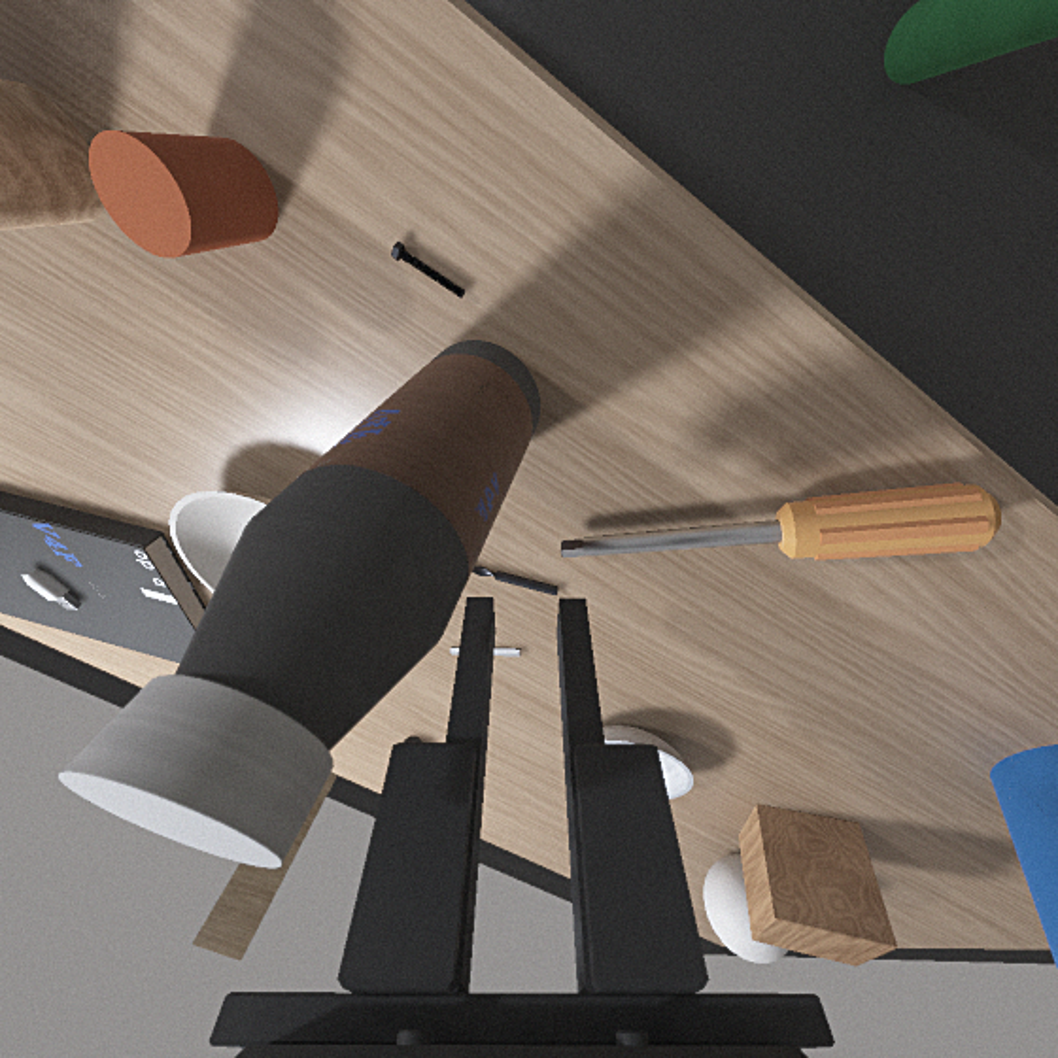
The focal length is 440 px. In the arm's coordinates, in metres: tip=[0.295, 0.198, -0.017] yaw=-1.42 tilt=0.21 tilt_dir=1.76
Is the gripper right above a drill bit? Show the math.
Drill bit: pixel (518, 580)
Spot straight below the gripper: (553, 516)
Offset right in the image ≈ -0.015 m
Offset up in the image ≈ -0.039 m
Image right, in the arm's axes = (cos(yaw), sin(yaw)) = (cos(-1.42), sin(-1.42)) = (0.150, -0.989)
Image up, in the arm's axes = (-sin(yaw), cos(yaw)) = (0.989, 0.150)
Move = offset right × image right + offset up × image up = -0.015 × (0.150, -0.989) + (-0.039) × (0.989, 0.150) = (-0.041, 0.009) m
Goal = tip + move = (0.295, 0.198) + (-0.041, 0.009) = (0.254, 0.207) m
Length of the move = √((-0.041)² + 0.009²) = 0.042 m
Lined up (within 0.02 m)? 0.042 ≥ 0.02, so no
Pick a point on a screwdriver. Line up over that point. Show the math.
Screwdriver: pixel (836, 528)
Spot straight below the gripper: (553, 516)
Offset right in the image ≈ 0.096 m
Offset up in the image ≈ 0.027 m (measured parallel to the ground, though from here the point appears below the landing spot)
Image right, in the arm's axes = (cos(yaw), sin(yaw)) = (cos(-1.42), sin(-1.42)) = (0.150, -0.989)
Image up, in the arm's axes = (-sin(yaw), cos(yaw)) = (0.989, 0.150)
Move = offset right × image right + offset up × image up = 0.096 × (0.150, -0.989) + 0.027 × (0.989, 0.150) = (0.041, -0.091) m
Goal = tip + move = (0.295, 0.198) + (0.041, -0.091) = (0.336, 0.107) m
Length of the move = √(0.041² + (-0.091)²) = 0.100 m
Already lined up (within 0.02 m)? 0.100 ≥ 0.02, so no
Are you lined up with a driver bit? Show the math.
Driver bit: pixel (499, 650)
Spot straight below the gripper: (553, 516)
Offset right in the image ≈ -0.027 m
Offset up in the image ≈ -0.102 m
Image right, in the arm's axes = (cos(yaw), sin(yaw)) = (cos(-1.42), sin(-1.42)) = (0.150, -0.989)
Image up, in the arm's axes = (-sin(yaw), cos(yaw)) = (0.989, 0.150)
Move = offset right × image right + offset up × image up = -0.027 × (0.150, -0.989) + (-0.102) × (0.989, 0.150) = (-0.105, 0.011) m
Goal = tip + move = (0.295, 0.198) + (-0.105, 0.011) = (0.190, 0.209) m
Length of the move = √((-0.105)² + 0.011²) = 0.106 m
Lined up (within 0.02 m)? 0.106 ≥ 0.02, so no
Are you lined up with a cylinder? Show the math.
Cylinder: pixel (182, 191)
Spot straight below the gripper: (553, 516)
Offset right in the image ≈ -0.092 m
Offset up in the image ≈ 0.112 m
Image right, in the arm's axes = (cos(yaw), sin(yaw)) = (cos(-1.42), sin(-1.42)) = (0.150, -0.989)
Image up, in the arm's axes = (-sin(yaw), cos(yaw)) = (0.989, 0.150)
Move = offset right × image right + offset up × image up = -0.092 × (0.150, -0.989) + 0.112 × (0.989, 0.150) = (0.097, 0.108) m
Goal = tip + move = (0.295, 0.198) + (0.097, 0.108) = (0.392, 0.306) m
Length of the move = √(0.097² + 0.108²) = 0.145 m
Lined up (within 0.02 m)? 0.145 ≥ 0.02, so no
